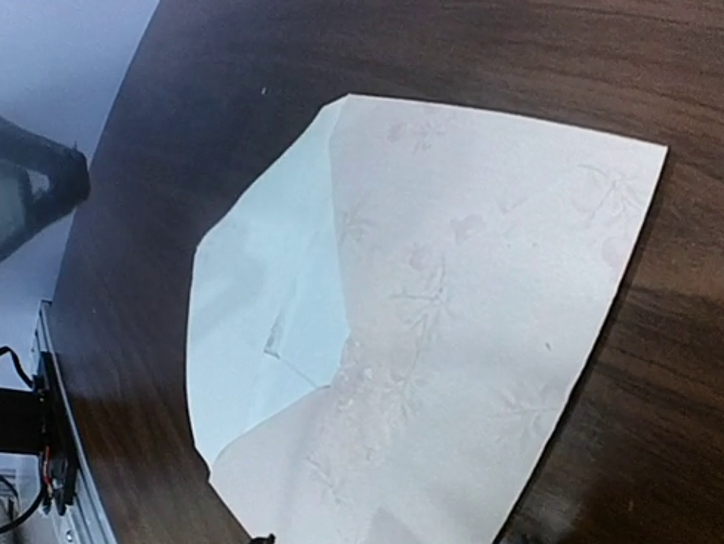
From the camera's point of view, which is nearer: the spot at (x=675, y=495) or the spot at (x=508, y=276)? the spot at (x=675, y=495)
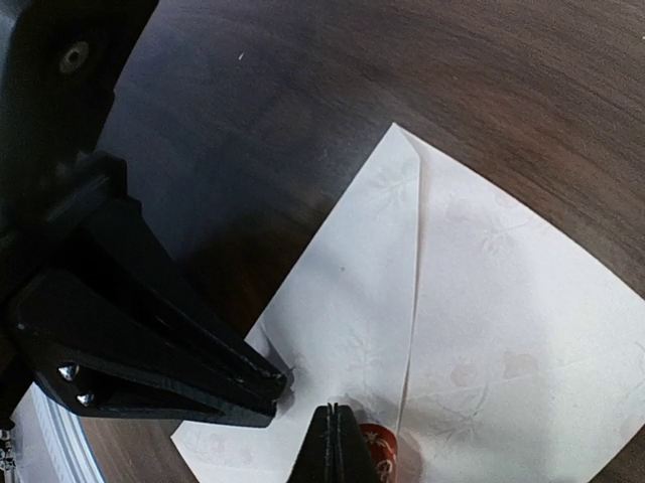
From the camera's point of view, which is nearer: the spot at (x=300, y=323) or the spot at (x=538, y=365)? the spot at (x=538, y=365)
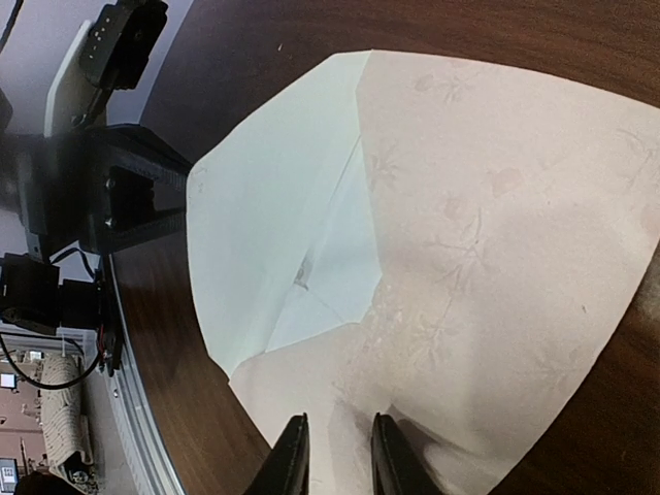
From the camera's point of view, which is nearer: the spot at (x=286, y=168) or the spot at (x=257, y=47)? the spot at (x=286, y=168)
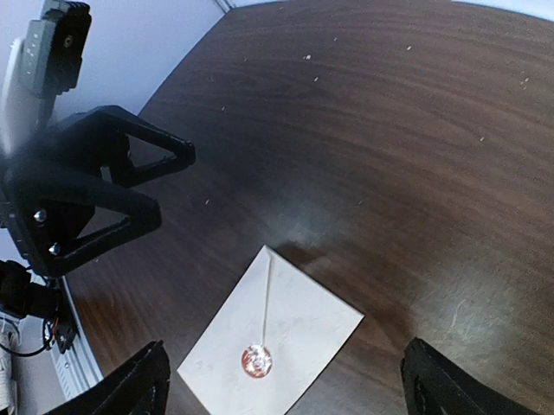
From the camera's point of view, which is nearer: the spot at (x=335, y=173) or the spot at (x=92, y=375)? the spot at (x=335, y=173)
